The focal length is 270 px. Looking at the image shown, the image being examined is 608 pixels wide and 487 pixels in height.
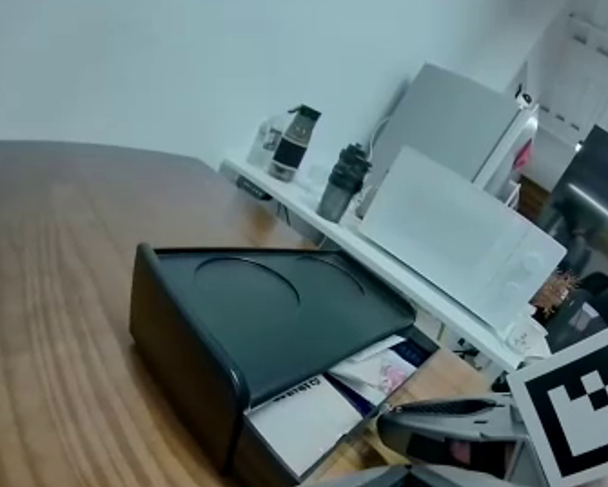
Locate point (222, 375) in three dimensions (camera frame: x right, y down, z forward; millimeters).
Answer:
(-42, 60, 126)

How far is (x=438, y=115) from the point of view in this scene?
108.2 cm

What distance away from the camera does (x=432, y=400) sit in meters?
0.18

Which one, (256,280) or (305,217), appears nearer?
(256,280)

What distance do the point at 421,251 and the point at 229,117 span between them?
0.71m

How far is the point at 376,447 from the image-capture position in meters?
0.18

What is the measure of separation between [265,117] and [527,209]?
426.7 centimetres

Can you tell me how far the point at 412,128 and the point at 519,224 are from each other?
82.0cm

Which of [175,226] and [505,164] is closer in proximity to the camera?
[175,226]

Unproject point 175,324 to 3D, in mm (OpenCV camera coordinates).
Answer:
(-75, 41, 156)

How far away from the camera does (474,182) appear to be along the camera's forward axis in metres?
0.98

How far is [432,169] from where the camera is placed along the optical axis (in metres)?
0.60

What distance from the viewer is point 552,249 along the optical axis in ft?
1.39

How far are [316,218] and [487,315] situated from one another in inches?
18.67

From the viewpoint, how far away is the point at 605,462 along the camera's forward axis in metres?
0.04

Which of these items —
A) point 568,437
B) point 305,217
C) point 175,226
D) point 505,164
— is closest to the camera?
point 568,437

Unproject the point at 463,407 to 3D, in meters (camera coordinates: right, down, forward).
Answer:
(0.118, 0.124, 0.160)

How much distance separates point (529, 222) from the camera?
0.46m

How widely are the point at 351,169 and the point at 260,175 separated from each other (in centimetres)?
33.1

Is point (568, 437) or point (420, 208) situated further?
point (420, 208)

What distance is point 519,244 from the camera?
468mm

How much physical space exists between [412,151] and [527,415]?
0.64 m

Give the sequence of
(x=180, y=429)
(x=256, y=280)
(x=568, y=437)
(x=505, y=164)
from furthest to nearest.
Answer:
(x=505, y=164), (x=256, y=280), (x=180, y=429), (x=568, y=437)
